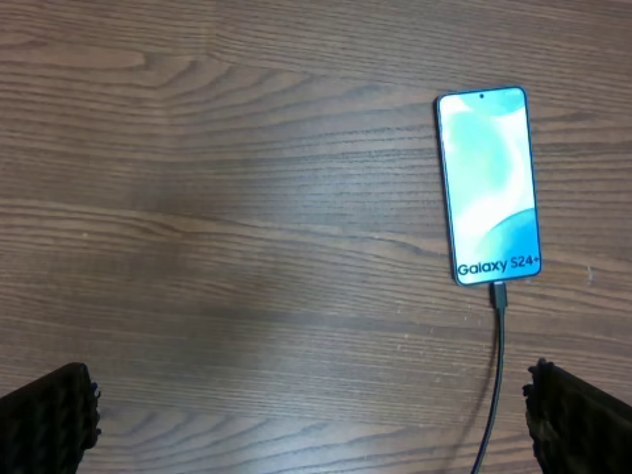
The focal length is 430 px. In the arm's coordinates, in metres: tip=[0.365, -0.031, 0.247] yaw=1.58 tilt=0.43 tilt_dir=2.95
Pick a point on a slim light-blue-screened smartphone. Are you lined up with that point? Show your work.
Slim light-blue-screened smartphone: pixel (482, 116)
Going straight down, the gripper lands at: (270, 267)
Gap right in the picture ≈ 0.169 m
Gap up in the picture ≈ 0.124 m
Picture right, in the arm's axes = (cos(yaw), sin(yaw)) = (cos(1.58), sin(1.58)) = (-0.009, 1.000)
Picture up, in the arm's axes = (-sin(yaw), cos(yaw)) = (-1.000, -0.009)
Move = gap right × picture right + gap up × picture up = 0.169 × (-0.009, 1.000) + 0.124 × (-1.000, -0.009) = (-0.126, 0.168) m
Target = tip + move = (0.365, -0.031) + (-0.126, 0.168) = (0.239, 0.137) m
Length of the move = √((-0.126)² + 0.168²) = 0.210 m
Lined up (within 0.02 m)? 0.210 ≥ 0.02, so no
